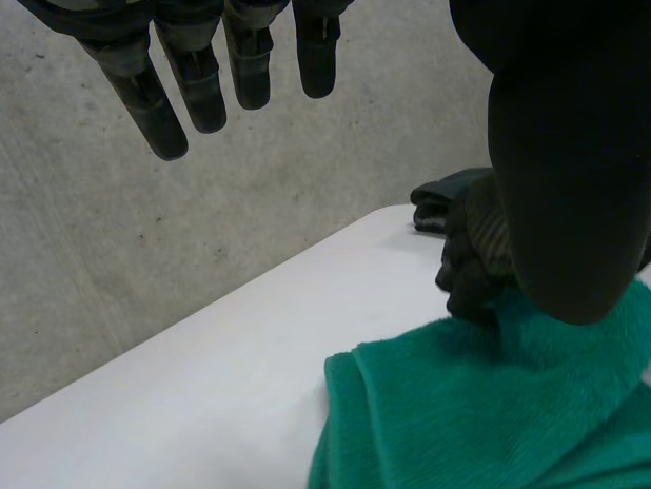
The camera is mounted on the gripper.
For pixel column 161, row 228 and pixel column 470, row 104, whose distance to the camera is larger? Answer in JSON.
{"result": "pixel column 470, row 104"}
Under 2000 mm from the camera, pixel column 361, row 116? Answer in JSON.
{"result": true}
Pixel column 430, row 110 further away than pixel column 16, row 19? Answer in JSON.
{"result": true}
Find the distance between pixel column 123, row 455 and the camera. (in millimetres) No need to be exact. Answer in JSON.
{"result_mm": 380}
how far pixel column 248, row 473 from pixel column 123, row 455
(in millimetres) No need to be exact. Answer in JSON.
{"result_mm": 148}
